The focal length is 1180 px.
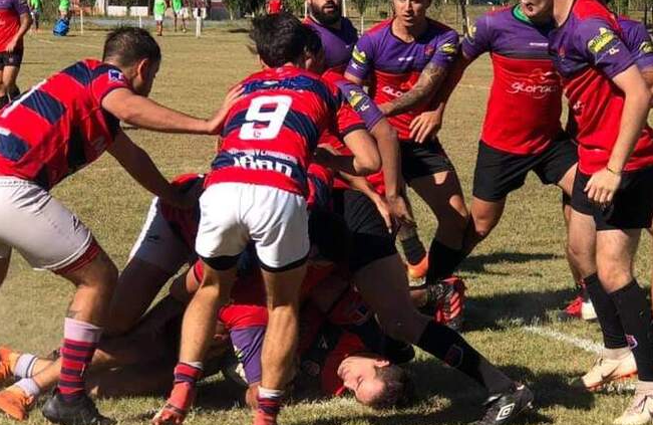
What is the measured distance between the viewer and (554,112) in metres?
6.96

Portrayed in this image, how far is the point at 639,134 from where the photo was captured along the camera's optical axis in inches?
192

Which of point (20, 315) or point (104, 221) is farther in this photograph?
point (104, 221)

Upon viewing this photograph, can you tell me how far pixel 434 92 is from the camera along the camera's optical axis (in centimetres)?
726

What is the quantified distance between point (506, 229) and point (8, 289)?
4390mm

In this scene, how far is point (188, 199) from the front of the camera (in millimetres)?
5491

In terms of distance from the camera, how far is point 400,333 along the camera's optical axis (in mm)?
5251

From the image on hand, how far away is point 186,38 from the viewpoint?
46.9m

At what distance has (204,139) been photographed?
15167mm

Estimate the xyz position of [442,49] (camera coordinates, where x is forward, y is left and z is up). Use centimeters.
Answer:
(720, -71, 99)

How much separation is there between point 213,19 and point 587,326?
68.6 m

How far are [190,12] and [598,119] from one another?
66055 millimetres

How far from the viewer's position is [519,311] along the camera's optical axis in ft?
24.1

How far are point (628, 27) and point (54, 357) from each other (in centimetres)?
337

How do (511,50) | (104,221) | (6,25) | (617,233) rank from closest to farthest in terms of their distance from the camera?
(617,233) < (511,50) < (104,221) < (6,25)

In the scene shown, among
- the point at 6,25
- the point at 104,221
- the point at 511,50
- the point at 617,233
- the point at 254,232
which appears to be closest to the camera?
the point at 254,232

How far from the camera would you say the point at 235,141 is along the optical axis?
179 inches

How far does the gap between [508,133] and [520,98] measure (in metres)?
0.23

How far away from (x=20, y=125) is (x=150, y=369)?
1.35m

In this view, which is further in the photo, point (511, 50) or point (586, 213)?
point (511, 50)

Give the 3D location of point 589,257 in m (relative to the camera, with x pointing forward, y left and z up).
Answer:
(5.79, -1.29, -0.22)

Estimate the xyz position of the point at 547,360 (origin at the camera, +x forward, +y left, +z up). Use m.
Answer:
(6.28, -1.17, -0.78)

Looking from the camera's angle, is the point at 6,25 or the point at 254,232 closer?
the point at 254,232
